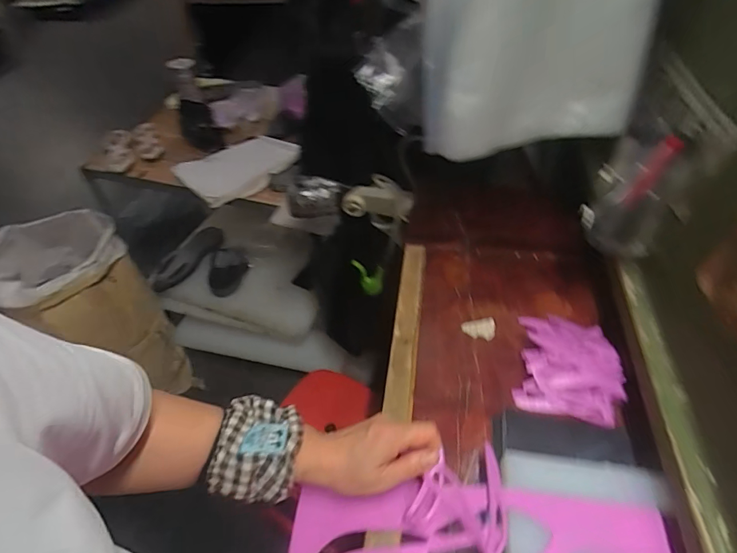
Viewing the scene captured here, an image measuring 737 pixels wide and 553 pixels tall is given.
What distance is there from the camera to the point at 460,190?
86.4cm

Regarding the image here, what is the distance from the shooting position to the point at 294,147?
122.0cm

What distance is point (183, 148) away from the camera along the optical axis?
127.9 centimetres

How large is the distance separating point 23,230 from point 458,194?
124.4 centimetres

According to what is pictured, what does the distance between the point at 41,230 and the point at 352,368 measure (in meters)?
1.000

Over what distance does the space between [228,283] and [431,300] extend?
1.021 metres

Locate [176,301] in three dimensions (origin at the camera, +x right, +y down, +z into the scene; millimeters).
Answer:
(-657, 85, 1466)

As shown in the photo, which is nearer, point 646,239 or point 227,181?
point 646,239

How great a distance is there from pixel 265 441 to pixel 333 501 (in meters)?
0.107

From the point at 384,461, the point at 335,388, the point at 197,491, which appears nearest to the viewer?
the point at 384,461

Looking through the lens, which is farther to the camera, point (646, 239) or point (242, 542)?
point (242, 542)

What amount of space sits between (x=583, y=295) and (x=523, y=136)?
0.803 feet

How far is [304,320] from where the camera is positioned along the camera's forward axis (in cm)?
142.4

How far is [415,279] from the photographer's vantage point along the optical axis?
59.3cm

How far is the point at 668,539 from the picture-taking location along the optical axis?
1.221ft

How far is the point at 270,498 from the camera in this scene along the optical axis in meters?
0.373

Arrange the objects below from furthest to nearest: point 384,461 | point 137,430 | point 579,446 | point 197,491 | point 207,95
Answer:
point 207,95
point 197,491
point 579,446
point 384,461
point 137,430

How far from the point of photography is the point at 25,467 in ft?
0.593

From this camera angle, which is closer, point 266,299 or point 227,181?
point 227,181

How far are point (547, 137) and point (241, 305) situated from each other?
117.7cm

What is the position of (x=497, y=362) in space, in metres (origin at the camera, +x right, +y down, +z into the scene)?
(0.162, 0.108, 0.537)

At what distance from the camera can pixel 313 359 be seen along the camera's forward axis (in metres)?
1.391

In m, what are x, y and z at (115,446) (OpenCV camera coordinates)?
(-0.169, 0.113, 0.286)
